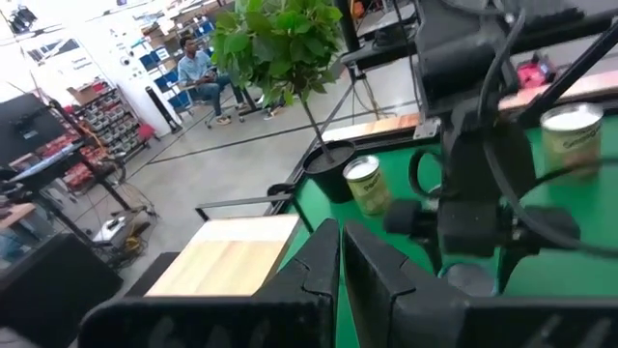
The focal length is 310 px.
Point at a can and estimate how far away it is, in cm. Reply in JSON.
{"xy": [363, 177], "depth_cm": 55.5}
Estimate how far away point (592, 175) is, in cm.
46.7
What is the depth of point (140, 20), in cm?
501.6
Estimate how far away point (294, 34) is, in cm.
45.5
